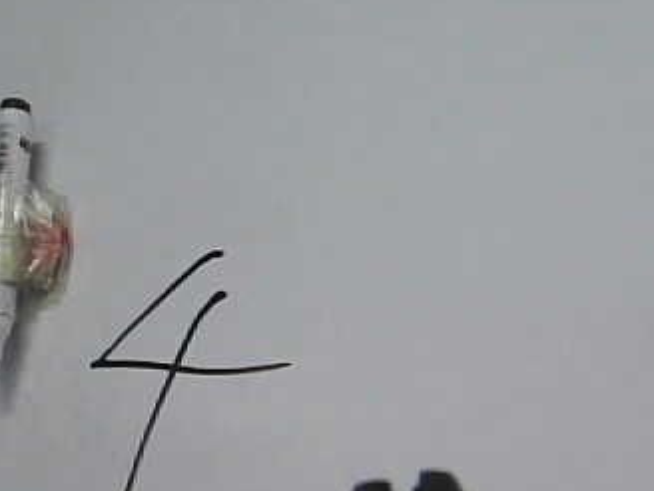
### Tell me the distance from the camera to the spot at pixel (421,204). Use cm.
I'd say 36.1 cm.

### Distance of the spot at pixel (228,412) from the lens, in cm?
I'd estimate 36.5 cm.

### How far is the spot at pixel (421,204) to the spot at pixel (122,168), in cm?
Estimated: 15.4 cm.

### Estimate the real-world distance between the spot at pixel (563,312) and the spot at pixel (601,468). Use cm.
The distance is about 5.3 cm.

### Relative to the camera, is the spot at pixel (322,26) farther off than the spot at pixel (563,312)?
Yes

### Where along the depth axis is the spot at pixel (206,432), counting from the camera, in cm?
36.5 cm, roughly.

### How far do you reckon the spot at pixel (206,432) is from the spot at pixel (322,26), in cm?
Just about 17.7 cm.

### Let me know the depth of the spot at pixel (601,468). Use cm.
The camera is 29.0 cm from the spot at pixel (601,468).

